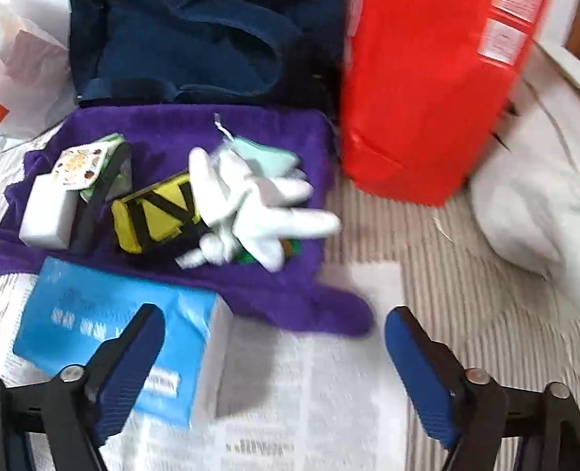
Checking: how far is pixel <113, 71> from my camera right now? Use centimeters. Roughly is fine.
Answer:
34cm
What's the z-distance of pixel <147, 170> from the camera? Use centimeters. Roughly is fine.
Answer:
32cm
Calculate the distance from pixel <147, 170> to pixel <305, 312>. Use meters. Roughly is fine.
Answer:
0.23m
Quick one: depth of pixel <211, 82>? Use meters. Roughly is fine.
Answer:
0.35m
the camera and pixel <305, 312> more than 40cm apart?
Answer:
no
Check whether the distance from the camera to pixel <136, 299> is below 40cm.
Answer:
yes
